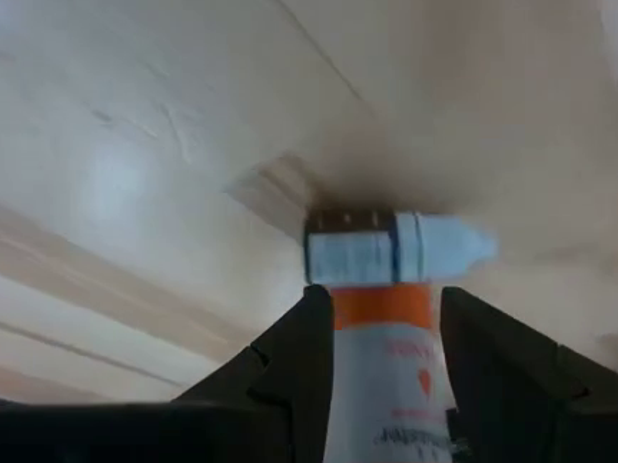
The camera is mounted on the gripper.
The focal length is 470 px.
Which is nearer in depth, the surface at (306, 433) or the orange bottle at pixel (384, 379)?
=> surface at (306, 433)
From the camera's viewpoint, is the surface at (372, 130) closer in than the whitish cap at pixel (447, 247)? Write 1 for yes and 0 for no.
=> 1
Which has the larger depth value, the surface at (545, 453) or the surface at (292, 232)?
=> surface at (292, 232)
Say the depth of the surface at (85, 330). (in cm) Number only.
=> 19.1
